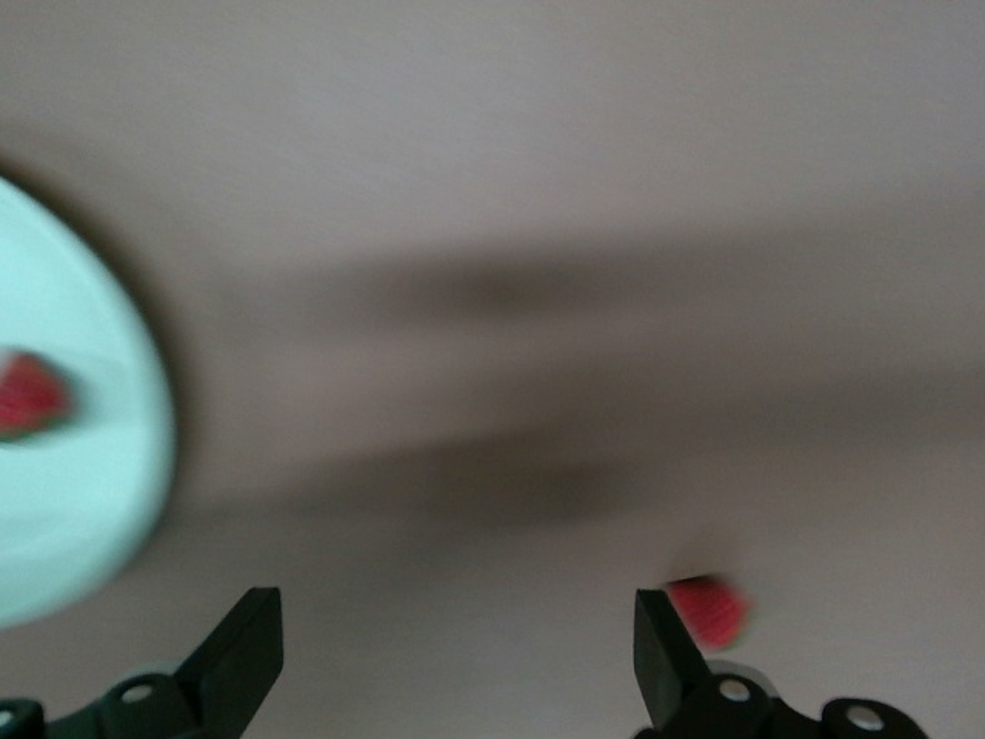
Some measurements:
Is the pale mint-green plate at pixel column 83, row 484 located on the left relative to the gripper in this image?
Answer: yes
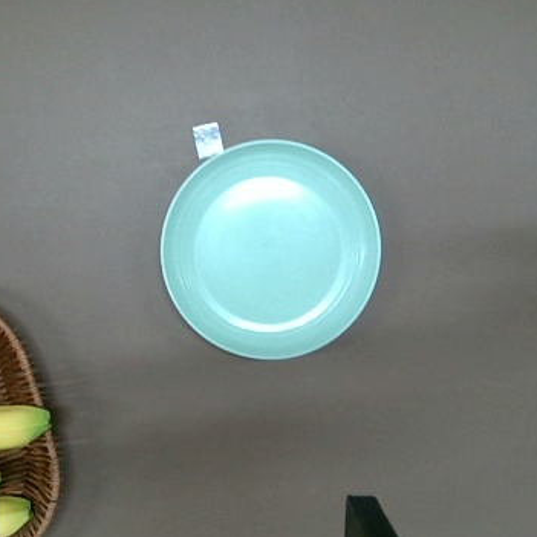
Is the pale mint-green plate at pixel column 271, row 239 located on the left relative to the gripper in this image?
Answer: no
